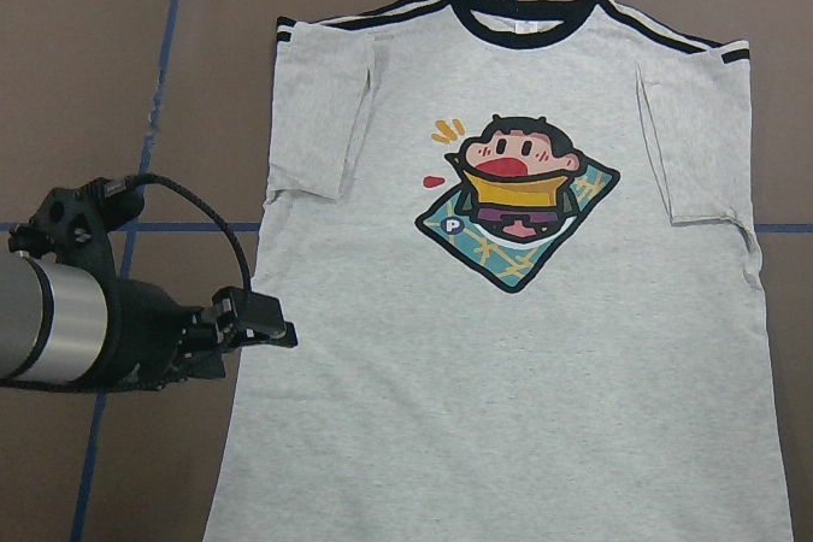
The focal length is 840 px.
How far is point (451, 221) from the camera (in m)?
0.894
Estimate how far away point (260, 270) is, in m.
0.872
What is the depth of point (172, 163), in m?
0.928
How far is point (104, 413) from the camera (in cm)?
82.1
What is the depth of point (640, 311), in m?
0.857
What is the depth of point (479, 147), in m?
0.931
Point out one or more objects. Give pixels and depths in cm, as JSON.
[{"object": "grey cartoon print t-shirt", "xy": [508, 242], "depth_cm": 88.5}]
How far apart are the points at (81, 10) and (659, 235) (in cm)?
72.5
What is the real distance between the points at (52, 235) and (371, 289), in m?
0.340
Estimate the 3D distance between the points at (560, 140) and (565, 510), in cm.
40.5
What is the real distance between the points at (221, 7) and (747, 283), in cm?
68.2
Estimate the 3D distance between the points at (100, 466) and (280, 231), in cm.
28.8
